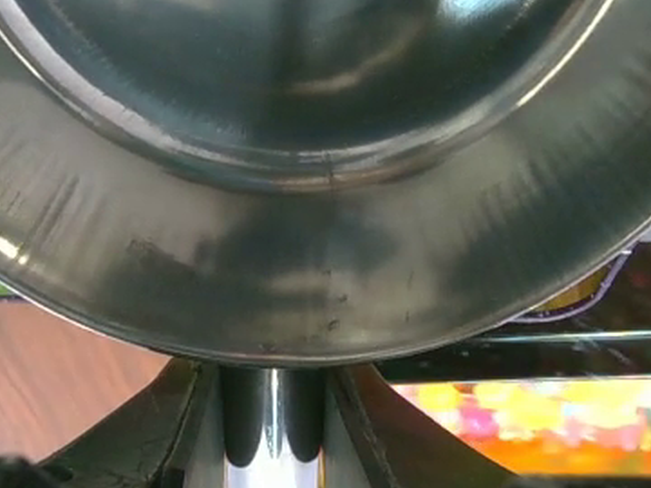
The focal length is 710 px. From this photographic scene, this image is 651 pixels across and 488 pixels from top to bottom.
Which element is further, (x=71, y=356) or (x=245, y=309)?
(x=71, y=356)

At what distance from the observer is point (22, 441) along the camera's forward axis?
441mm

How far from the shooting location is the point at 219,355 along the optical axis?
0.10 meters

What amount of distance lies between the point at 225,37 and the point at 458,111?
0.04 m

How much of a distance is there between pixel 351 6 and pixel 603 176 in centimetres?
4.7

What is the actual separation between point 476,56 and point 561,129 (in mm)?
18

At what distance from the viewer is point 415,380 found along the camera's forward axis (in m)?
0.18

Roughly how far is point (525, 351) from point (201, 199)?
104mm

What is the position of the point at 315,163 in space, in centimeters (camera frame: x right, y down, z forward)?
(-0.2, -1.4, 12.2)

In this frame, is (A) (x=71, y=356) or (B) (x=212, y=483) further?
(A) (x=71, y=356)

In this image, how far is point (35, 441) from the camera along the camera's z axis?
1.443ft

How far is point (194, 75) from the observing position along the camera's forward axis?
118mm

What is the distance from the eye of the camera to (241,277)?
0.11 m

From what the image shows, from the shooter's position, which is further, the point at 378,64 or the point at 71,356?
the point at 71,356

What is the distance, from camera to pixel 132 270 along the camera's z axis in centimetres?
10.8

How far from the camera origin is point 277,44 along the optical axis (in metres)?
0.12

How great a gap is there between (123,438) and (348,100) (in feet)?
0.22

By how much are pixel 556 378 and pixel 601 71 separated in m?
0.09

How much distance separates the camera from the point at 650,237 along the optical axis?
0.649ft

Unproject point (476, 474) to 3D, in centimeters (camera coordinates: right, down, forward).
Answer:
(1.6, 2.4, 7.5)

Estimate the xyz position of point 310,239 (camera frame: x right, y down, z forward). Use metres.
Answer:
(-0.003, -0.001, 0.115)
